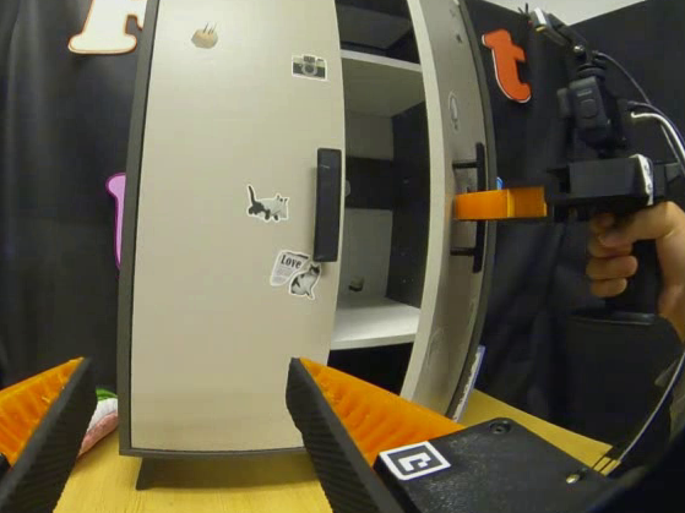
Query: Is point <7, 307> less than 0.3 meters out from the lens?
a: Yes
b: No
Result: b
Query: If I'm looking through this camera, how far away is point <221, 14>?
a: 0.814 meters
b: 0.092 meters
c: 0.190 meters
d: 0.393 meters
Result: d
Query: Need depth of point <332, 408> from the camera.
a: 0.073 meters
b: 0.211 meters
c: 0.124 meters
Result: c
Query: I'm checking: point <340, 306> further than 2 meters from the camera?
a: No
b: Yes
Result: a
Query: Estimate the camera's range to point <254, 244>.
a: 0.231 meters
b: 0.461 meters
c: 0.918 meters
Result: b
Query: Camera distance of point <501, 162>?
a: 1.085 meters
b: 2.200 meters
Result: a
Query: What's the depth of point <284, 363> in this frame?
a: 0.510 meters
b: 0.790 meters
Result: a
